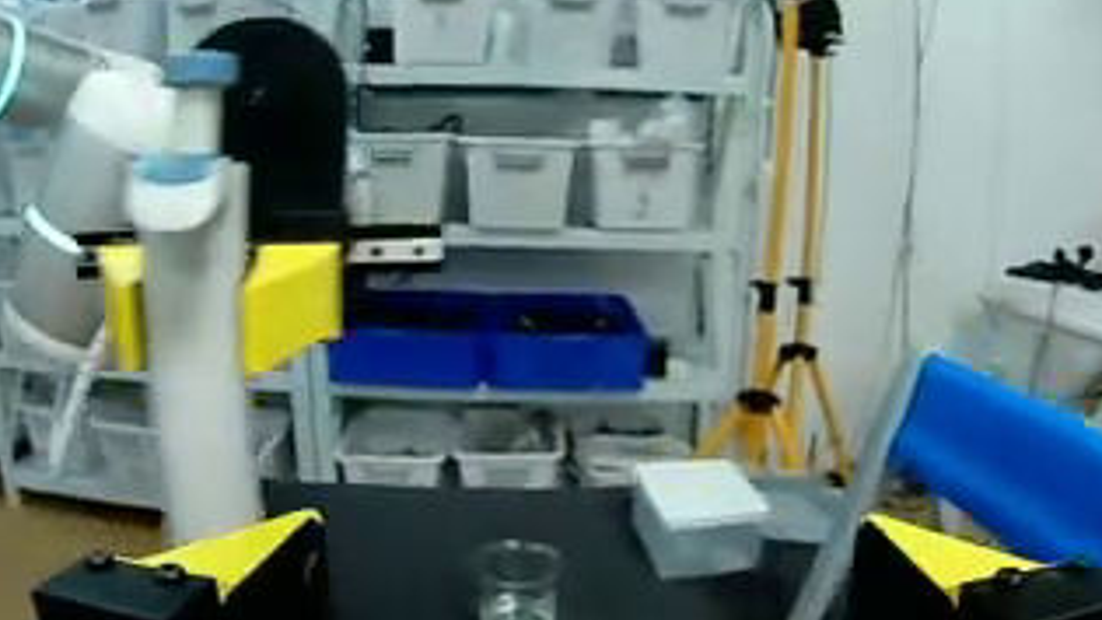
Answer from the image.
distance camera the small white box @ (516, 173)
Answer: about 71.0 in
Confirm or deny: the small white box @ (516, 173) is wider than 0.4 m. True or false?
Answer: false
